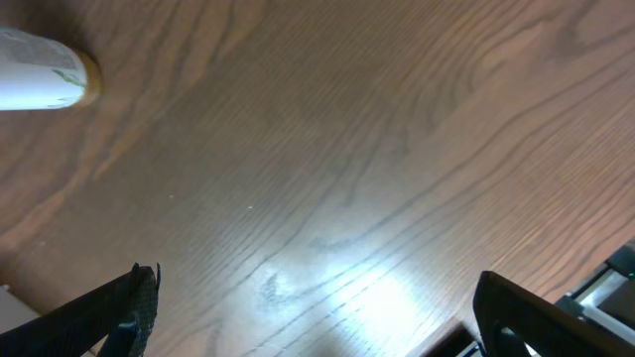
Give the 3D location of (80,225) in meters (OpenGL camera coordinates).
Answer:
(-0.211, -0.044, -0.288)

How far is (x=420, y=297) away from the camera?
0.353m

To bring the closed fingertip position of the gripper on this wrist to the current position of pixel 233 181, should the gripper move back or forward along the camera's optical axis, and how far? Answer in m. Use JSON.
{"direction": "forward", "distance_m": 0.204}

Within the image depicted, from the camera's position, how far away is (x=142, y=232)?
297 millimetres

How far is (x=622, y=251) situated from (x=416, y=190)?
0.914 ft

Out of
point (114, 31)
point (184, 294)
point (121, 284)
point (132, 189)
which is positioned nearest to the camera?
point (121, 284)

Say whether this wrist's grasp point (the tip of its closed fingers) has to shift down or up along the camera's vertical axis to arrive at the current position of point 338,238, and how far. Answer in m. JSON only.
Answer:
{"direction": "down", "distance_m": 0.027}

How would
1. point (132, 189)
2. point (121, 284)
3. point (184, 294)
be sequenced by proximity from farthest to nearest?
point (184, 294), point (132, 189), point (121, 284)

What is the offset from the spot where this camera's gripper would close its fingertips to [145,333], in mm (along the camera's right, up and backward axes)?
(-48, -10, 4)

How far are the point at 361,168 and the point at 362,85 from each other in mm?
77

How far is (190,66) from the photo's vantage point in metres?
0.273

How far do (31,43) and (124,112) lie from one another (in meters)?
0.084

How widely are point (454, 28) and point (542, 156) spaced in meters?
0.165

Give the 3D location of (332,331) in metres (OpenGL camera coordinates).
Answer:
(0.020, -0.167, -0.346)

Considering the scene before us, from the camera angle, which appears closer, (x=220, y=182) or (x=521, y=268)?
(x=220, y=182)

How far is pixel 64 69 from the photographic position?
21.5cm

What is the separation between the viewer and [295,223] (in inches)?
12.40

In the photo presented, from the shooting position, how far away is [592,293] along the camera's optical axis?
0.382 metres

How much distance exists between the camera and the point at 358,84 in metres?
0.295

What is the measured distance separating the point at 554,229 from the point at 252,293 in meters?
0.339

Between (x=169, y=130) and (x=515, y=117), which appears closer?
(x=169, y=130)

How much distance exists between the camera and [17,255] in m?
0.286

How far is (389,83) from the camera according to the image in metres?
0.299

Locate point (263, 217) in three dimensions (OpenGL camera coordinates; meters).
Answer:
(-0.049, -0.039, -0.310)

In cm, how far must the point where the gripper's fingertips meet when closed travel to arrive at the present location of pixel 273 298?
25.4

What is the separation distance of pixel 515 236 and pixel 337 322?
0.712 feet
